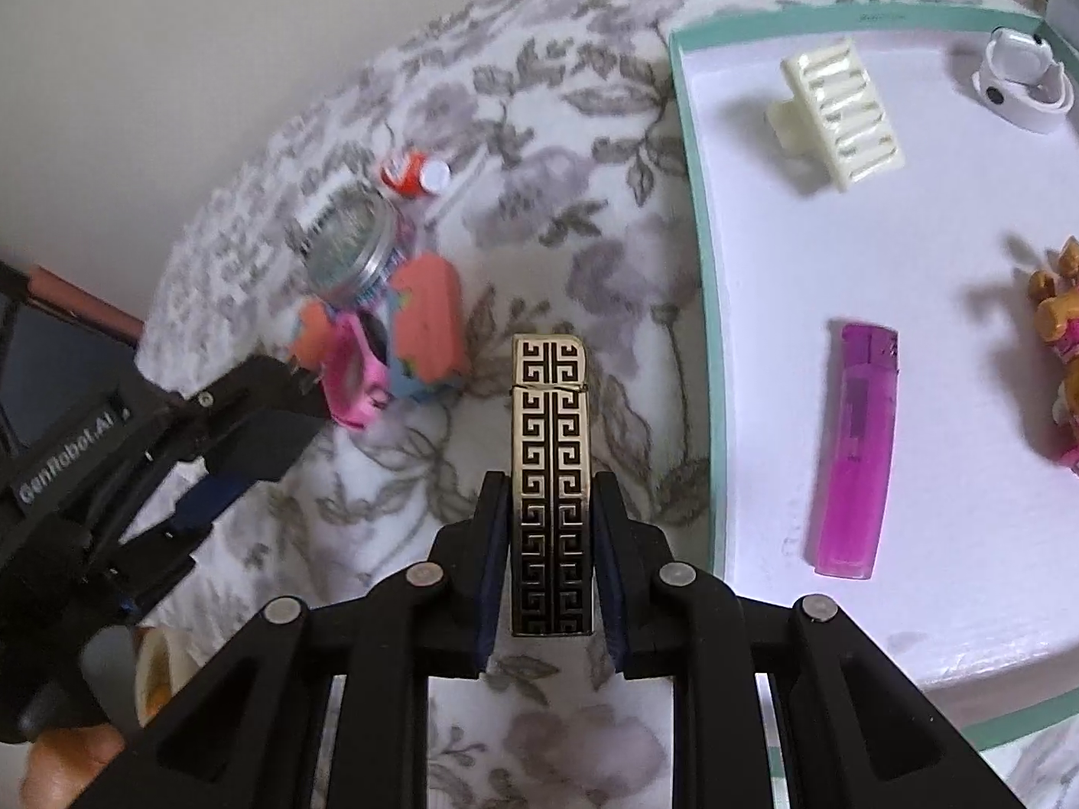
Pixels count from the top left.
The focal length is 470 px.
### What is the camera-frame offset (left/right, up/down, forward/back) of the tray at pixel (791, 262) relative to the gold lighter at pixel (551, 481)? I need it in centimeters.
8.9 right; 6.6 up; 4.0 forward

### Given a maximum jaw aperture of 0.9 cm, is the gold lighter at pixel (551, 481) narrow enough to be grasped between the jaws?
no

